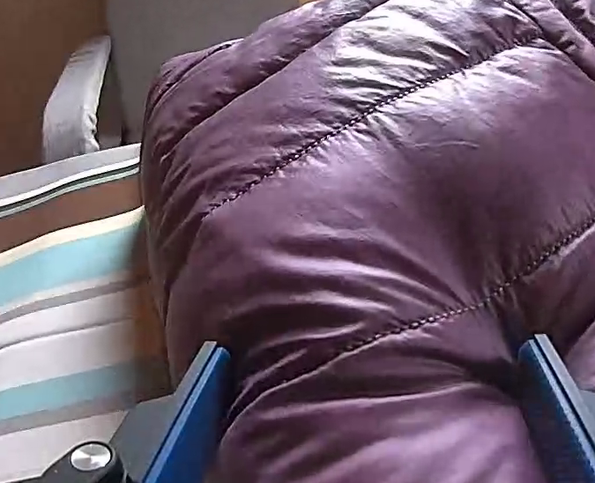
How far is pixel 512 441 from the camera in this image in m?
0.100

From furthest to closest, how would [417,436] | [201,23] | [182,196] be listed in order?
[201,23], [182,196], [417,436]

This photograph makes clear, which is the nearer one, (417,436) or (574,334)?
(417,436)

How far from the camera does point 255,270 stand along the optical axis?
131 millimetres

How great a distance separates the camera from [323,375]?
4.46 inches

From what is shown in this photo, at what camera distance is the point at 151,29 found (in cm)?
96.1

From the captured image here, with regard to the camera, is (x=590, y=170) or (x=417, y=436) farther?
(x=590, y=170)

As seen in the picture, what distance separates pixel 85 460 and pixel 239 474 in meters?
0.040

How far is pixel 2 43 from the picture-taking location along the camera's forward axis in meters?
1.202

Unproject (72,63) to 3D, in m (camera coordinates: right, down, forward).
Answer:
(-0.387, -0.293, 0.831)

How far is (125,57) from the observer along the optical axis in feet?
3.183

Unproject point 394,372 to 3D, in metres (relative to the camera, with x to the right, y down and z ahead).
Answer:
(0.020, 0.028, 0.113)

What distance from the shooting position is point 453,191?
13.9cm

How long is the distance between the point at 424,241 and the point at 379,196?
0.017 m

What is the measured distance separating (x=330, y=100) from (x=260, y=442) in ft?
0.341

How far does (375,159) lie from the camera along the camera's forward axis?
14.6 centimetres

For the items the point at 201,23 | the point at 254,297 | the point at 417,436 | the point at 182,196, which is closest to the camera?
the point at 417,436

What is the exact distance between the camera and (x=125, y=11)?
940 millimetres

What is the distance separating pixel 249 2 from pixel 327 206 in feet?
3.140

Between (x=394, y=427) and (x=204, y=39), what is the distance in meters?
0.999

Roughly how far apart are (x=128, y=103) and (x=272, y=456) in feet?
3.295

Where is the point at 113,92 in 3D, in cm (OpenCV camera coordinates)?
(-36.9, -28.7, 100.3)

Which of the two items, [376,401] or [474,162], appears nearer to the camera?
[376,401]
